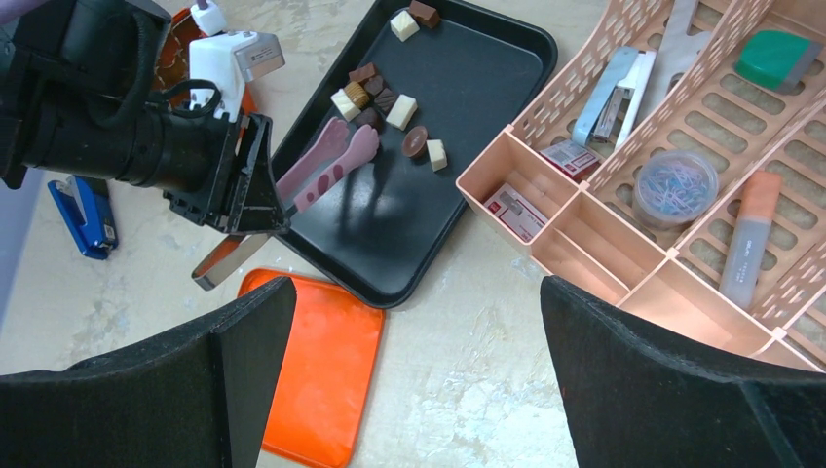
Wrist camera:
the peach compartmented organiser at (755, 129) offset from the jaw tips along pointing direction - 235 mm
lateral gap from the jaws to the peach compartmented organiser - right 306 mm
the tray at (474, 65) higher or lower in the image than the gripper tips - higher
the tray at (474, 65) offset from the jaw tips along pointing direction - 376 mm
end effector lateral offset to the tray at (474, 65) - right 63 mm
